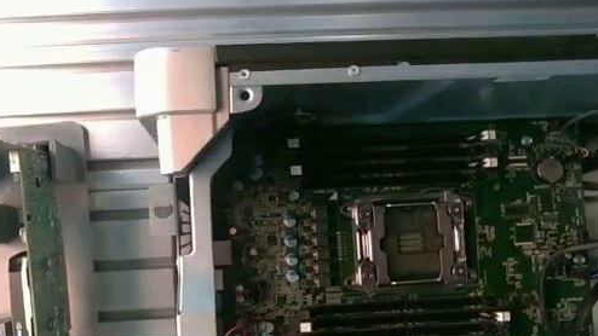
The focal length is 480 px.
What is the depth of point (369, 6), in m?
0.390
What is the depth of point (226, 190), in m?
0.363
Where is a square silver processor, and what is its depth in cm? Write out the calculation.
Pixel: (409, 236)
Edges: (355, 246), (464, 237)
Size in pixels = √((464 − 355)² + (246 − 237)²) = 109 px
Actual size ≈ 8.4 cm
Distance = focal length × actual size ÷ size in pixels = 480 × 8.4 ÷ 109 = 37.0 cm
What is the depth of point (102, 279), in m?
0.376
